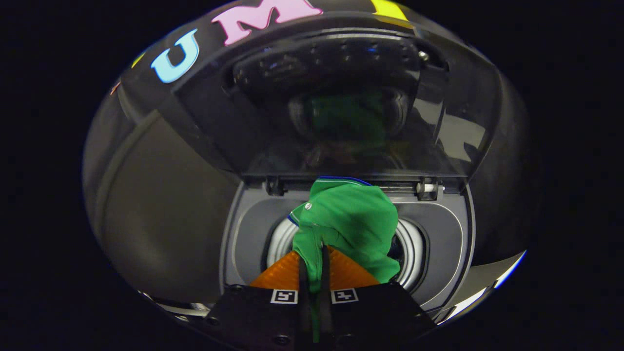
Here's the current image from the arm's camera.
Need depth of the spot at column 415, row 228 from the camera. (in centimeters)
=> 22.8 centimeters
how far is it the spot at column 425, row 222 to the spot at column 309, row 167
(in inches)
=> 8.9 inches
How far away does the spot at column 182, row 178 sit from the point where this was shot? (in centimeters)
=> 18.6 centimeters
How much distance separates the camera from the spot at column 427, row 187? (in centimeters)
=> 19.6 centimeters
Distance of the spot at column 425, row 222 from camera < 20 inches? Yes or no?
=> Yes
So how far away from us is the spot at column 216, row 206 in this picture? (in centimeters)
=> 25.7 centimeters
